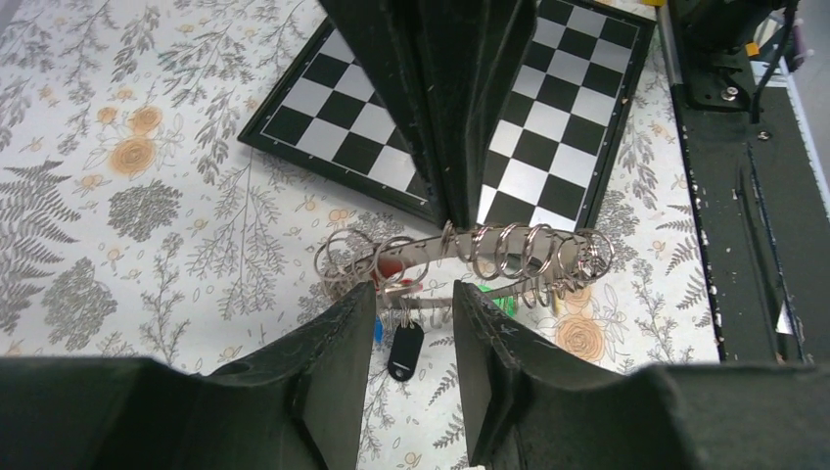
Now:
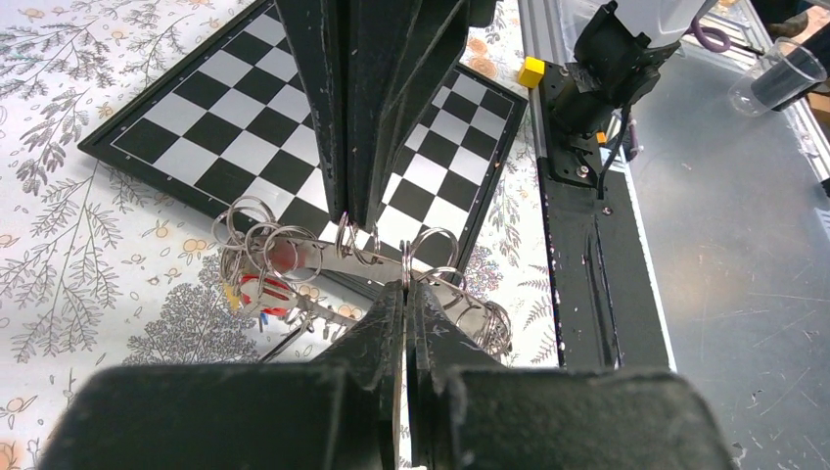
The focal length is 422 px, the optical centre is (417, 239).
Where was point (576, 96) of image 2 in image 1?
[717, 6]
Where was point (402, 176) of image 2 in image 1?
[523, 127]
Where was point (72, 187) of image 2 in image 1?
[237, 174]
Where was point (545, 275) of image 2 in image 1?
[688, 215]
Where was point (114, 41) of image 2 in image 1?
[247, 39]
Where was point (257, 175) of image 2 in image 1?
[385, 144]
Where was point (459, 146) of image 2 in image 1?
[580, 86]
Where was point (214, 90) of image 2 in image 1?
[336, 69]
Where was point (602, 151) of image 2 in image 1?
[754, 65]
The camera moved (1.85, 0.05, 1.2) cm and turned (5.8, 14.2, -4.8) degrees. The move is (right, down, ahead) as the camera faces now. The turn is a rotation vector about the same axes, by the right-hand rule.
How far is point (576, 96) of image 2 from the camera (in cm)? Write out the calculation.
Match in image 1: (717, 6)
Lens distortion: small
Without the rotation = (717, 6) rotated by (-5.8, -14.2, 4.8) degrees = (585, 101)
Shift in x = 585 - 576 = 9 px, too small to triangulate
Depth: about 48.2 cm
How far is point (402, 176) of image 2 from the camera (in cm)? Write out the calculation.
Match in image 1: (523, 127)
Lens distortion: small
Without the rotation = (523, 127) rotated by (-5.8, -14.2, 4.8) degrees = (422, 179)
Shift in x = 422 - 402 = 20 px
Pixels from centre = 422 - 417 = 5 px
Depth = (focal length * move right - pixels from centre * move ahead) / shift = (422 * 1.85 - 5 * 1.2) / 20 = (780.7 - 6) / 20 = 774.7 / 20 = 38.7 cm
